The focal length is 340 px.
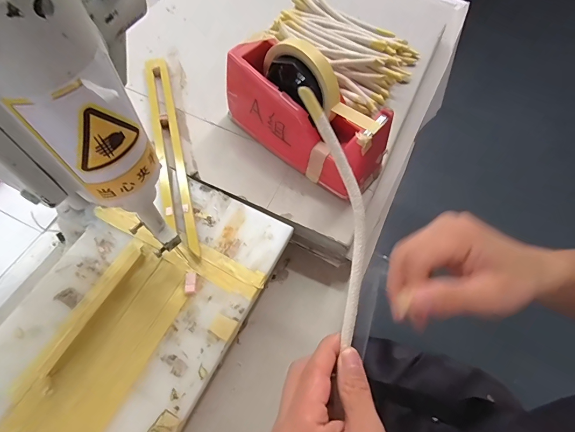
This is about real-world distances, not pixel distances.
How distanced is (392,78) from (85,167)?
0.414 m

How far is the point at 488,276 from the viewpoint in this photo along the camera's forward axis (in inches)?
9.71

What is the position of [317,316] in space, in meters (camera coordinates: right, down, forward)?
(0.035, 0.119, 0.400)

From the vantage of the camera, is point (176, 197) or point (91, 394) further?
point (176, 197)

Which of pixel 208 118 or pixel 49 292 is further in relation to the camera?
pixel 208 118

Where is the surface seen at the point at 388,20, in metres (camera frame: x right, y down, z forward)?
(0.193, -0.372, 0.643)

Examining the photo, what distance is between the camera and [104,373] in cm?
30.5

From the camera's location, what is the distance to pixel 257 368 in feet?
1.210

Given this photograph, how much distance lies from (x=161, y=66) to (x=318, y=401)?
461 mm

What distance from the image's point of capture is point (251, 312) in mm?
396

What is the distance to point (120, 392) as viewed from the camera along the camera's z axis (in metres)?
0.300

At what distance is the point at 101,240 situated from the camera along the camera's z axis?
0.365 m

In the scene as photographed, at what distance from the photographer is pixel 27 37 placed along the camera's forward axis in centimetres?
12.8

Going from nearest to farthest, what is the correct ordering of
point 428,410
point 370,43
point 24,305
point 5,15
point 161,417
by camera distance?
point 5,15 < point 161,417 < point 24,305 < point 428,410 < point 370,43

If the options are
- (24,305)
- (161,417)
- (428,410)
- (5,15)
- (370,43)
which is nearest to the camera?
(5,15)

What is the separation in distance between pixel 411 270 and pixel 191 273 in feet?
0.702

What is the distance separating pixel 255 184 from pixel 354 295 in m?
0.194

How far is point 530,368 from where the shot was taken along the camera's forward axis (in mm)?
544

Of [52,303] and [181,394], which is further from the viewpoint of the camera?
[52,303]

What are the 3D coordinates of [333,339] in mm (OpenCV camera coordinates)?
(36, 97, 265)

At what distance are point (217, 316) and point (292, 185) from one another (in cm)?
17.1

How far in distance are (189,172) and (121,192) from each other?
19.3 centimetres

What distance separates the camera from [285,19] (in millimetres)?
500
